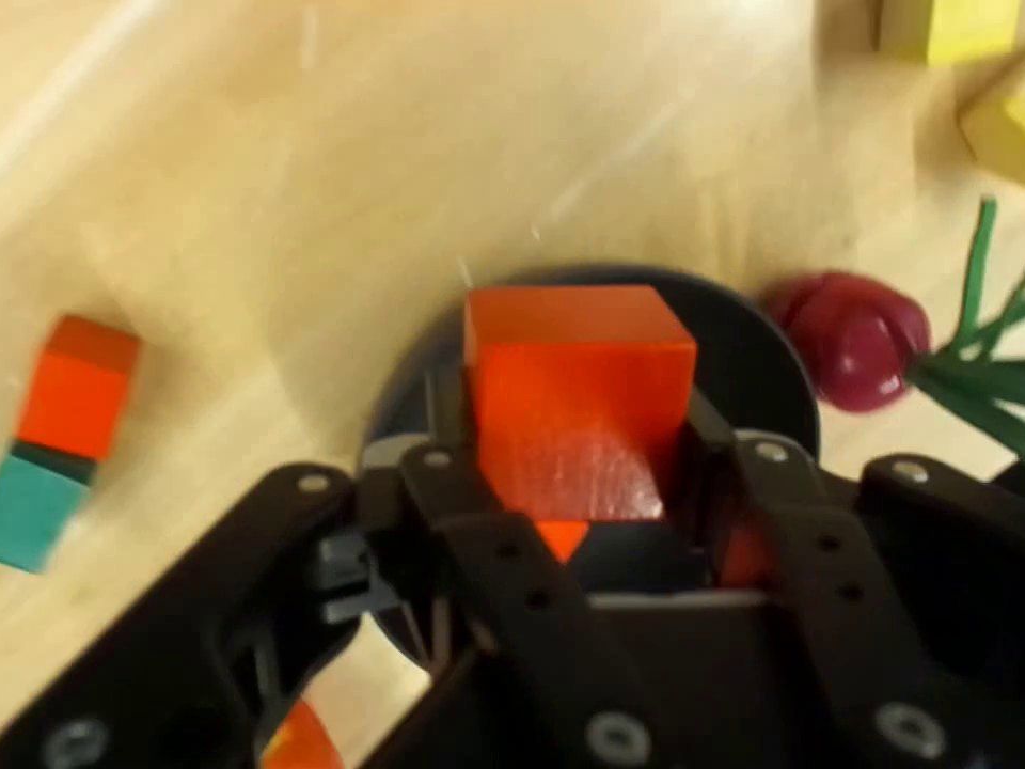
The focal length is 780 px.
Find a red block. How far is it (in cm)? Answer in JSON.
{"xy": [80, 382], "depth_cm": 24.8}
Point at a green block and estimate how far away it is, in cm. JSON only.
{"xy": [33, 498], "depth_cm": 25.5}
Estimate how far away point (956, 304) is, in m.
0.343
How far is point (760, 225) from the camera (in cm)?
30.7
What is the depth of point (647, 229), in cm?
29.8
